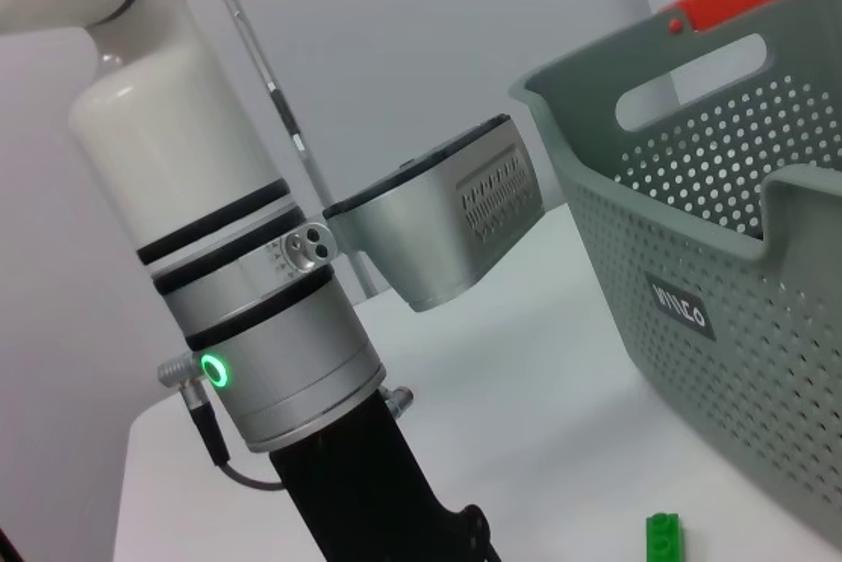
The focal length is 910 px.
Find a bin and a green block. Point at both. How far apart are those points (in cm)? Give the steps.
Bin: at (783, 274), depth ≈ 32.1 cm
Green block: at (662, 540), depth ≈ 43.0 cm
Difference in the image plane ≈ 13.4 cm
Depth difference = 43.0 - 32.1 = 10.9 cm
Distance = sqrt(difference in the image plane^2 + depth difference^2) = sqrt(13.4^2 + 10.9^2) = 17.3 cm
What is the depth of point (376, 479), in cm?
35.9
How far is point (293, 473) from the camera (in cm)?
35.6
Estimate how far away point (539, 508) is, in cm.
49.4
